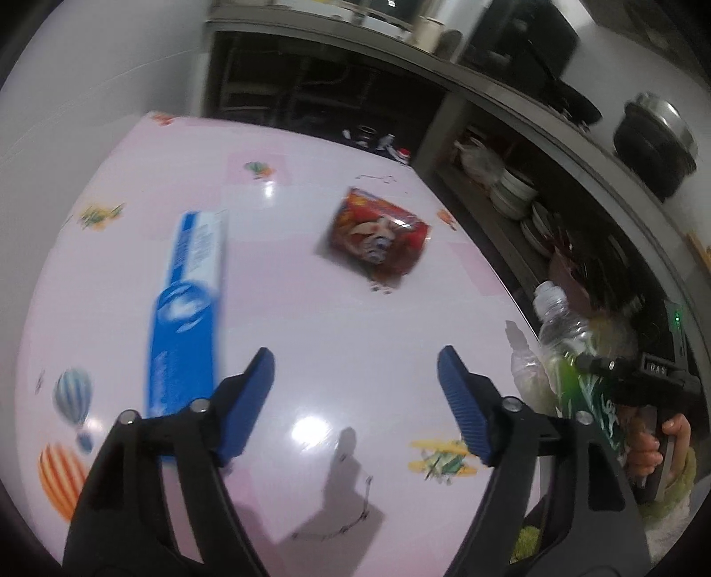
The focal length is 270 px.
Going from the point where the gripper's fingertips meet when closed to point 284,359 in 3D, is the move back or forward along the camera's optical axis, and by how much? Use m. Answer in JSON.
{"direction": "forward", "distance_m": 0.060}

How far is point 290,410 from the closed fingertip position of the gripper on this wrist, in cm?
7.9

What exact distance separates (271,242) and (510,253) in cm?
75.3

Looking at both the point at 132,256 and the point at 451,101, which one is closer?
the point at 132,256

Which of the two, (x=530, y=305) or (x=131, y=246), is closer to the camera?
(x=131, y=246)

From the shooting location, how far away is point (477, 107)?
0.838 m

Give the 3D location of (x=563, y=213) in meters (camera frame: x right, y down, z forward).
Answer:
(0.903, -0.299, 0.912)

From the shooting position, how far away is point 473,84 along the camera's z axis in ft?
2.344

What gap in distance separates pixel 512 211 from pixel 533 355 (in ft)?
2.382

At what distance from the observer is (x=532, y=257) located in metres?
0.738

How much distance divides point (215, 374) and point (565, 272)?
2.668ft

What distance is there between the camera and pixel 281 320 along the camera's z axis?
211 mm

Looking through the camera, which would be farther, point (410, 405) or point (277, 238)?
point (277, 238)

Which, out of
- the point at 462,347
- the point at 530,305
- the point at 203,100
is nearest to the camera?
the point at 462,347

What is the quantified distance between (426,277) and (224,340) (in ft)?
0.734

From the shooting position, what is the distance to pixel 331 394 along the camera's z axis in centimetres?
18.5

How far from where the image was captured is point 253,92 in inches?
45.49

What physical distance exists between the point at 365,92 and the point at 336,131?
278 millimetres

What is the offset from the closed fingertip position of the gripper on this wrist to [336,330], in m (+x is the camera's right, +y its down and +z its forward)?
(-0.017, 0.005, 0.092)

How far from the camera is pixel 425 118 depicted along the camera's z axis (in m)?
1.204

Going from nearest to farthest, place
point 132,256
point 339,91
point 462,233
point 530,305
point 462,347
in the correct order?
point 132,256
point 462,347
point 462,233
point 530,305
point 339,91

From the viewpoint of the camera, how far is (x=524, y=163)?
1089 mm

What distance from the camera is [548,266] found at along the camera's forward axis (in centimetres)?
74.3

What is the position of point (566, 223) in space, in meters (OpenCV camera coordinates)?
(0.898, -0.253, 0.896)

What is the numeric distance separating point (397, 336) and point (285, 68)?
4.828 ft

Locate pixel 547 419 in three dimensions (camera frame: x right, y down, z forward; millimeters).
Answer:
(62, 45, 64)

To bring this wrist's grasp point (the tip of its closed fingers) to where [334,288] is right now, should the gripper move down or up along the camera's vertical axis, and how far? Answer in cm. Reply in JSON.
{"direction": "up", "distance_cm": 2.9}
